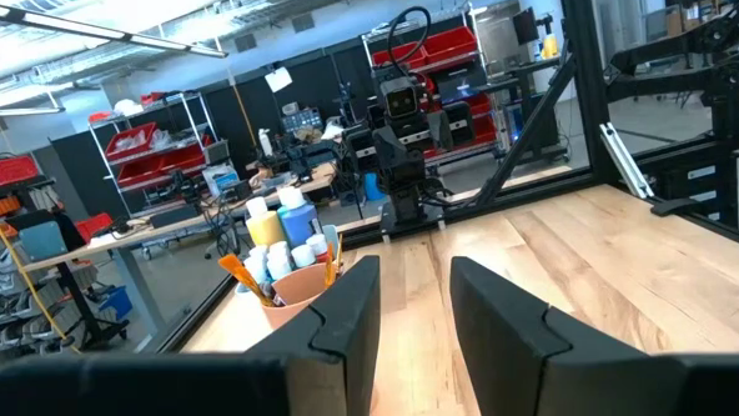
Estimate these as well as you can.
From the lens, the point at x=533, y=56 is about 3.9 meters away.
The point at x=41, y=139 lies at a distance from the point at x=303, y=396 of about 6.1 meters.
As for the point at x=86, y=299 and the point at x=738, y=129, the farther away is the point at x=86, y=299.
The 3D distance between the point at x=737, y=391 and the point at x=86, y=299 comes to 3.5 meters.
